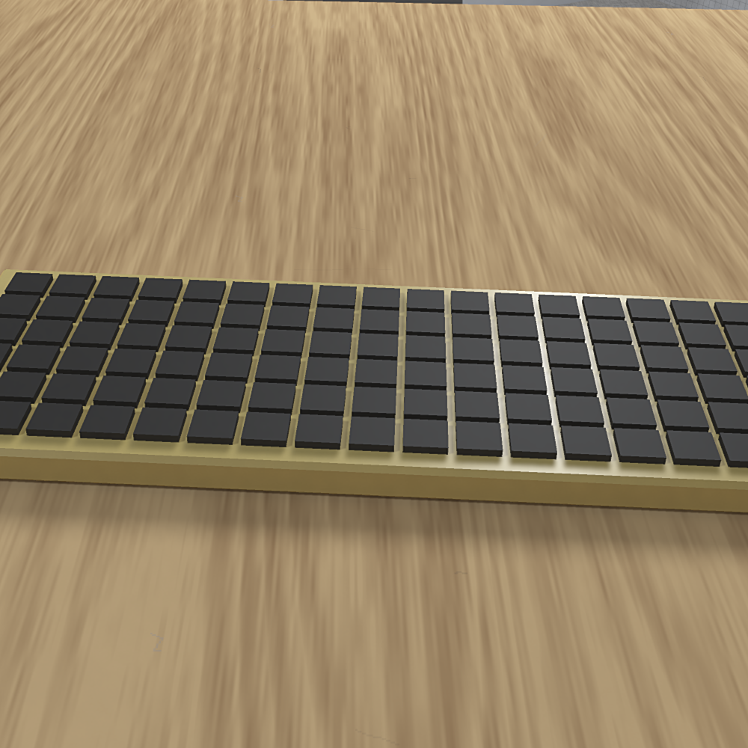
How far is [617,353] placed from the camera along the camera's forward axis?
0.43 m

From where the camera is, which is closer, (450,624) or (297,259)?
(450,624)

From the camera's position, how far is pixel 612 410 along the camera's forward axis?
403 mm

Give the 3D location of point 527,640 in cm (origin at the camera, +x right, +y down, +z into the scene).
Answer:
(4.7, 8.1, 33.2)

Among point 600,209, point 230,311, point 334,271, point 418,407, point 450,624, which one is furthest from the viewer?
point 600,209

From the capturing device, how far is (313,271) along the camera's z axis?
0.52 m

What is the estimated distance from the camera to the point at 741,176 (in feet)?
2.05

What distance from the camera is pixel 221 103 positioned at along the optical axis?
70.0cm

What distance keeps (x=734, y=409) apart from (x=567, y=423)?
0.06 m

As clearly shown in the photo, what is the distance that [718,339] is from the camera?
1.462ft

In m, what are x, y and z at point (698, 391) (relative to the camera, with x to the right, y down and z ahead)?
(0.125, 0.007, 0.420)

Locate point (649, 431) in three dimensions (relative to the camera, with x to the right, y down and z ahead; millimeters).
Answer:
(99, 21, 393)

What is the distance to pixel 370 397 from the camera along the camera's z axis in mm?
406

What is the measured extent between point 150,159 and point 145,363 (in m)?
0.24

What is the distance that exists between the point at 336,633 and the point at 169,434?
9.9 centimetres

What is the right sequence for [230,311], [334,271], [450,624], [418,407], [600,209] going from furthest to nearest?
[600,209], [334,271], [230,311], [418,407], [450,624]

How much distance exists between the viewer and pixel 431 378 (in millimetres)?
417

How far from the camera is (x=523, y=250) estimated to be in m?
0.54

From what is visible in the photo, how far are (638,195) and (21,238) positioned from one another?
327 millimetres

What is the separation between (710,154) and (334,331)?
0.32m

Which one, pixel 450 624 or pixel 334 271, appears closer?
pixel 450 624

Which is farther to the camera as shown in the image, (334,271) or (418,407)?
(334,271)

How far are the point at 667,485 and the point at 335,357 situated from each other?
136 mm
